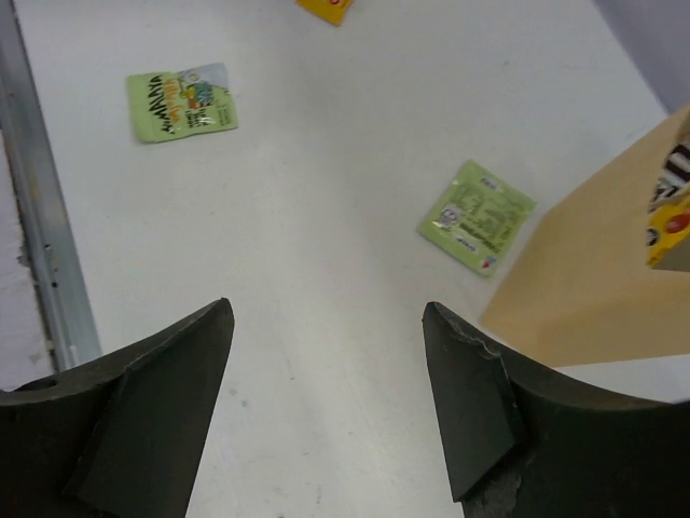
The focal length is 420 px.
Tell me which of the surface at x=246, y=448 and the surface at x=484, y=362 is more distant from the lens. -> It would be the surface at x=246, y=448.
Let me know the depth of the surface at x=602, y=348. -> Around 33.1 centimeters.
Which is closest to the camera between the surface at x=483, y=119 and the surface at x=348, y=362? -> I'd say the surface at x=348, y=362.
What's the camera depth reading for the surface at x=435, y=226? -> It's about 44.8 centimeters away.
Distance of the surface at x=254, y=248 relative to the surface at x=484, y=362? -> Roughly 35.8 centimeters in a straight line.
Please compute the straight-line distance between the surface at x=602, y=348 and the surface at x=246, y=448. -> They're about 31.0 centimeters apart.
Distance of the surface at x=254, y=248 from the lens? -> 42.7 centimeters from the camera.
what's the real distance the surface at x=483, y=119 to the surface at x=348, y=362 -> It comes to 32.5 centimeters.
